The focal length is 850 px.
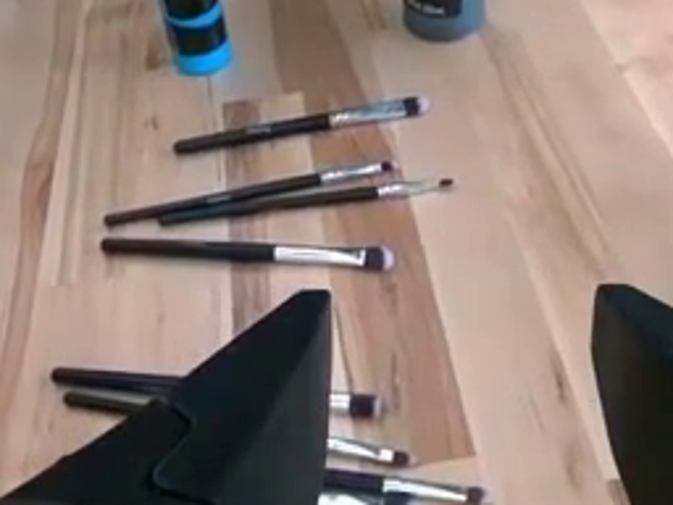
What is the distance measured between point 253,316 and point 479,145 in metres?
0.148

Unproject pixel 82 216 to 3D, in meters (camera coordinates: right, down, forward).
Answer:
(-0.124, -0.018, 0.428)

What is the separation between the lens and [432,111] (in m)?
0.454

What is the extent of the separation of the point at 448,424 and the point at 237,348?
0.857ft

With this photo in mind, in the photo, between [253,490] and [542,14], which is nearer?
[253,490]

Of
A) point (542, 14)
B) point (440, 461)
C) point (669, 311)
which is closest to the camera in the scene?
point (669, 311)

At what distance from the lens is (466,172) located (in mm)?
422

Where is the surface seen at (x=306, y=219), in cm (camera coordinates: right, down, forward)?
(-1.4, -1.7, 41.3)

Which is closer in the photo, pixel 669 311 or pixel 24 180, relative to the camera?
pixel 669 311

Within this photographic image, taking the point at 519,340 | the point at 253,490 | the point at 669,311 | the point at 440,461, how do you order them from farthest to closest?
the point at 519,340, the point at 440,461, the point at 669,311, the point at 253,490

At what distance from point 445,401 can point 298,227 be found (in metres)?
0.115

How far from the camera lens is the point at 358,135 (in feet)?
1.465

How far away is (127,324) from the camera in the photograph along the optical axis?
0.383 meters

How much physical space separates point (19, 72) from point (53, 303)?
7.17 inches

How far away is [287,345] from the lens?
0.287 ft

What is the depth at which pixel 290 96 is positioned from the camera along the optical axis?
472 mm

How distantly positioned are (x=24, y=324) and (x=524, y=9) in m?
0.333

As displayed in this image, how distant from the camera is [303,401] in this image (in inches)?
3.45

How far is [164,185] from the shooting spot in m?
0.436

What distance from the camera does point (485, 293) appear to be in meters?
0.375

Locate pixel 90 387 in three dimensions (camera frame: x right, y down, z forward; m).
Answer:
(-0.100, 0.054, 0.362)

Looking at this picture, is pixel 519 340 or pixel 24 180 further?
pixel 24 180

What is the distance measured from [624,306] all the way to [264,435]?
0.046m
